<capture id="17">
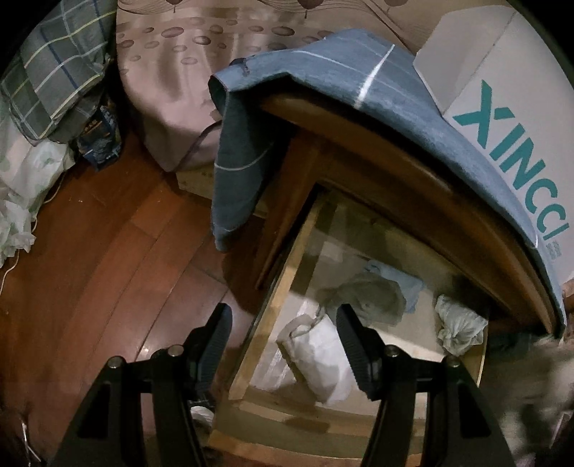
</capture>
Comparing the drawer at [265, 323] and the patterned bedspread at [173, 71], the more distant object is the patterned bedspread.
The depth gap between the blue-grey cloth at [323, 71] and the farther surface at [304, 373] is 146 mm.
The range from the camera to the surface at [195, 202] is 557 mm.
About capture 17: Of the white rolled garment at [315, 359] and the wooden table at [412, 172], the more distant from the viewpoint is the white rolled garment.
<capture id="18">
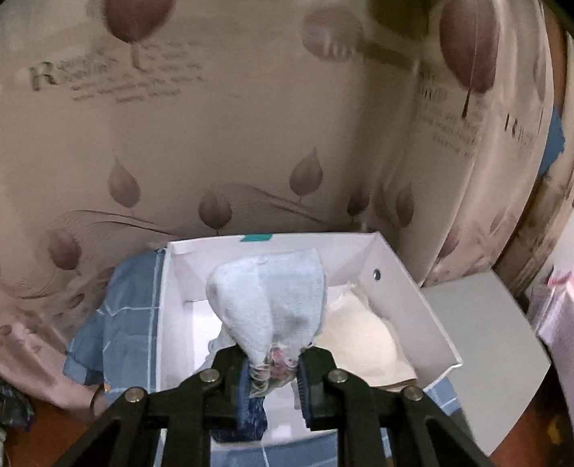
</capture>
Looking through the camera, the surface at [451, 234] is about 419 mm away.
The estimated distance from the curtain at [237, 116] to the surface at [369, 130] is 206 mm.
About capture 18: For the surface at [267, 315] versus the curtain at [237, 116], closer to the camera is the surface at [267, 315].
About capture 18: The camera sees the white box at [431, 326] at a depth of 239 mm.
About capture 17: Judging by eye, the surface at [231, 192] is 181 mm from the camera.
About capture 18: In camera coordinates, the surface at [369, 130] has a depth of 360 mm.
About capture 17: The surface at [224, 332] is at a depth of 96 mm.
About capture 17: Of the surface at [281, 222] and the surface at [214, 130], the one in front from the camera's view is the surface at [281, 222].
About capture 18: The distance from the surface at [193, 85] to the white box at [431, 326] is 403 mm.
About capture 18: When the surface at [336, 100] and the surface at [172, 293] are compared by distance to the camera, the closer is the surface at [172, 293].
